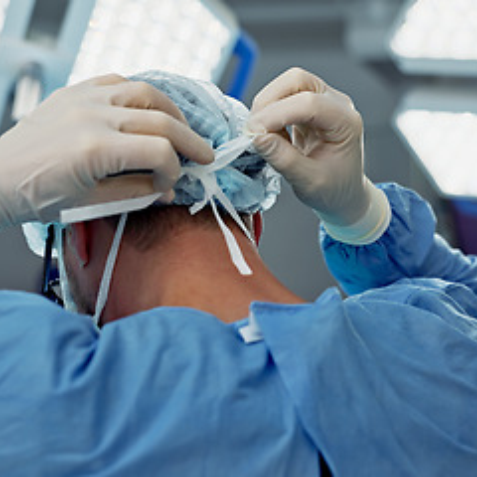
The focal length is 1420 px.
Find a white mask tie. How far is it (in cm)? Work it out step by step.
Location: (221, 197)
Edge pixels: (217, 150), (241, 273)
Apparent size = sqrt((241 - 217)^2 + (273 - 150)^2) = 125 px
Real size: about 10.3 cm
Depth = focal length * real size / apparent size = 1420 * 10.3 / 125 = 117.0 cm
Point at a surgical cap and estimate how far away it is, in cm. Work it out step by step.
Location: (217, 132)
Edge pixels: (24, 225), (243, 134)
Apparent size = sqrt((243 - 24)^2 + (225 - 134)^2) = 237 px
Real size: about 20.3 cm
Depth = focal length * real size / apparent size = 1420 * 20.3 / 237 = 121.6 cm
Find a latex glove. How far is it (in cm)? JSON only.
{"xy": [64, 159], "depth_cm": 109.4}
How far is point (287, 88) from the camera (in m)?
1.219
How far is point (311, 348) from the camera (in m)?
1.046
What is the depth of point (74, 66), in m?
1.528
